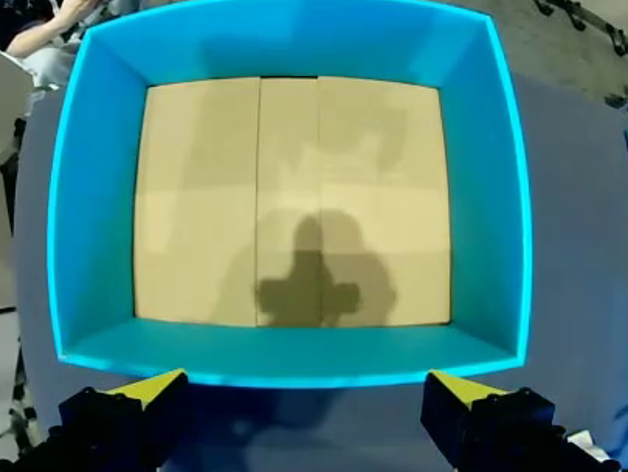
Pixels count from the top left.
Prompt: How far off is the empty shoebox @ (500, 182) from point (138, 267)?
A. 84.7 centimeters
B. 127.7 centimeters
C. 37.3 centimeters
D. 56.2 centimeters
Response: C

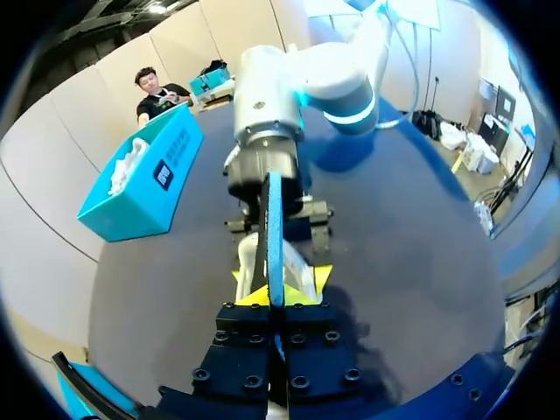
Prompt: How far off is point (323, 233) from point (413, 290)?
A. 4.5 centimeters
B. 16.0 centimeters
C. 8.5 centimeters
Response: B

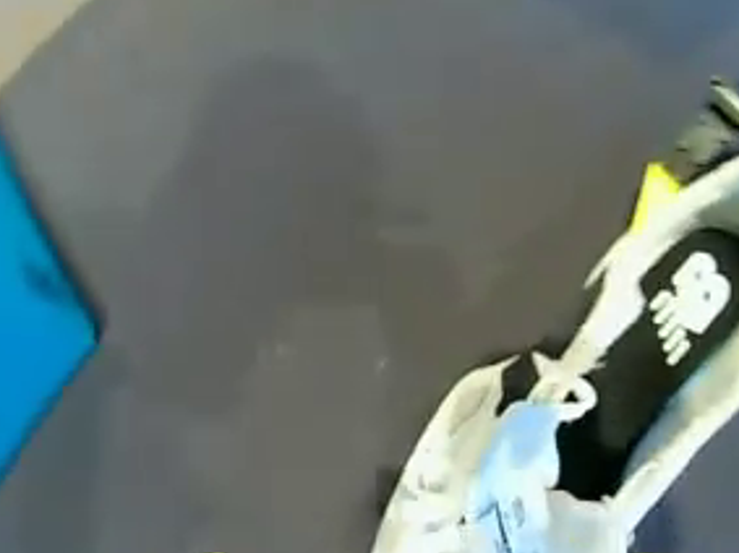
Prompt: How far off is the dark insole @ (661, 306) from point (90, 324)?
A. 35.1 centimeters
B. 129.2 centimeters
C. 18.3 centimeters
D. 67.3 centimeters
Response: A

